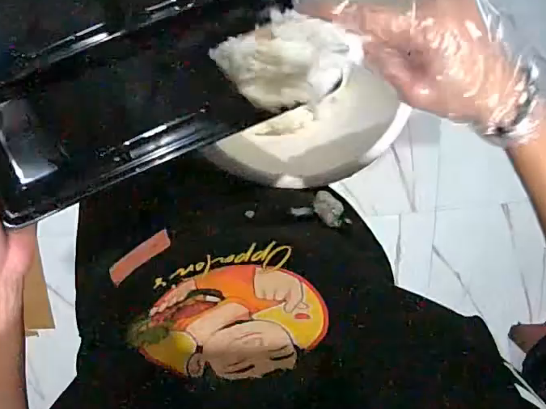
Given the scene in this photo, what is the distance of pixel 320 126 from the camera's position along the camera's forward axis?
0.693 m

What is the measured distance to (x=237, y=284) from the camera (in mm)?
317

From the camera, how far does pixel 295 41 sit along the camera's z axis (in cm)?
26.0

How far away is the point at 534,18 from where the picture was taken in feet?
4.374

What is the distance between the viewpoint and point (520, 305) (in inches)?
60.91
